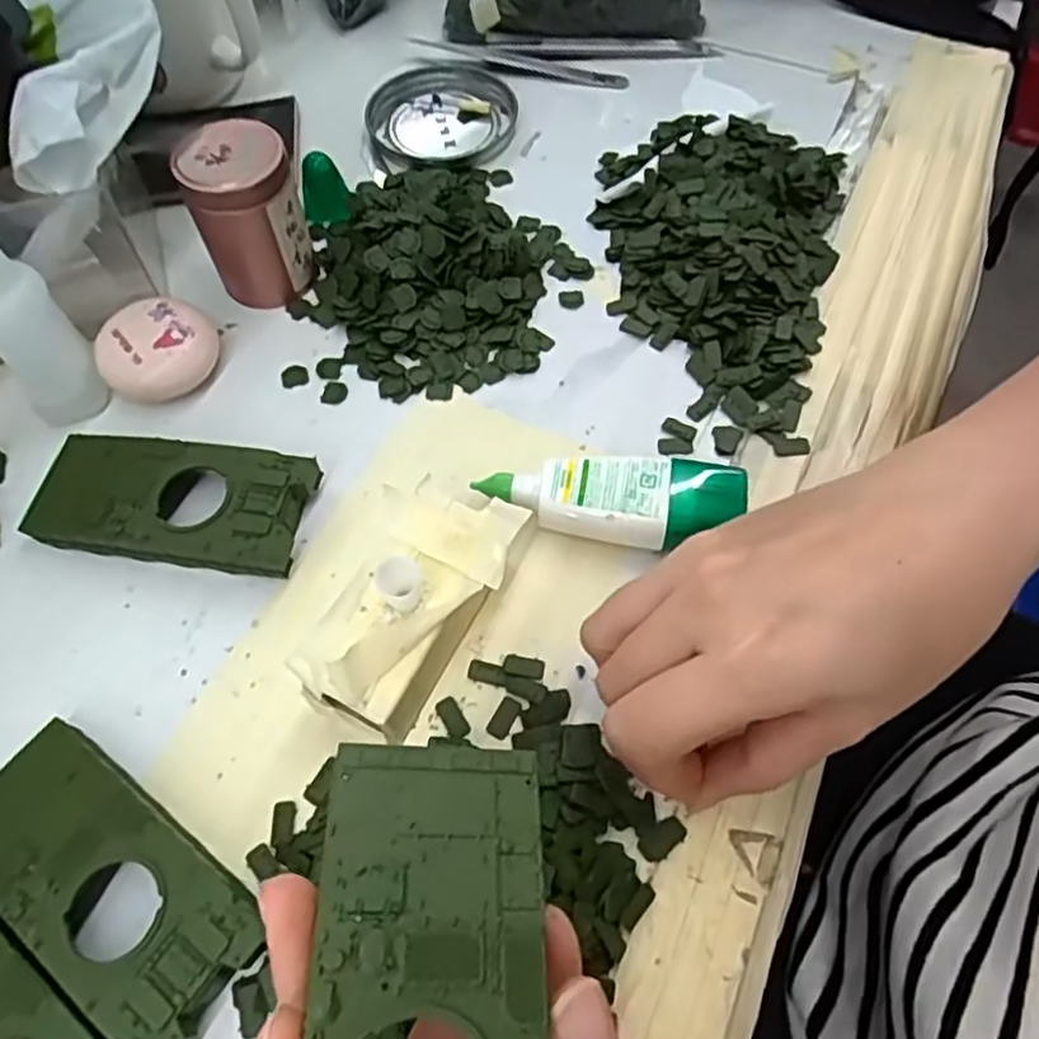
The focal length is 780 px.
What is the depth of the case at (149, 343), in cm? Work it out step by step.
Edges: (93, 350), (220, 350)
True size ≈ 5.4 cm
Apparent size = 220 - 93 = 127 px
Distance from the camera = focal length · true size / apparent size = 780 · 5.4 / 127 = 33.2 cm
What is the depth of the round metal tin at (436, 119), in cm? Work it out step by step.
Edges: (364, 117), (518, 117)
True size ≈ 8.3 cm
Apparent size = 518 - 364 = 154 px
Distance from the camera = focal length · true size / apparent size = 780 · 8.3 / 154 = 42.0 cm
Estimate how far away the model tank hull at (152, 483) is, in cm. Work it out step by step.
Edges: (42, 481), (302, 516)
True size ≈ 10.0 cm
Apparent size = √((302 - 42)² + (516 - 481)²) = 262 px
Distance from the camera = focal length · true size / apparent size = 780 · 10.0 / 262 = 29.8 cm
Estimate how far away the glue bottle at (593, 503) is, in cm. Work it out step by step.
Edges: (472, 489), (749, 489)
True size ≈ 10.4 cm
Apparent size = 749 - 472 = 277 px
Distance from the camera = focal length · true size / apparent size = 780 · 10.4 / 277 = 29.3 cm
